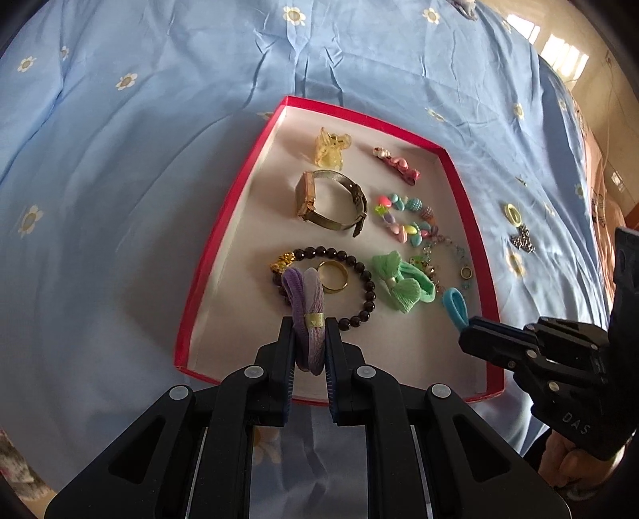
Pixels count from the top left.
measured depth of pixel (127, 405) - 9.4 cm.
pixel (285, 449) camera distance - 10.8 cm.
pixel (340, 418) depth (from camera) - 6.6 cm.
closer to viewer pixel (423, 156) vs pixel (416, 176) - Pixel (416, 176).
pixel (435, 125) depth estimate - 33.1 cm.
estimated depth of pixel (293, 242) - 17.5 cm.
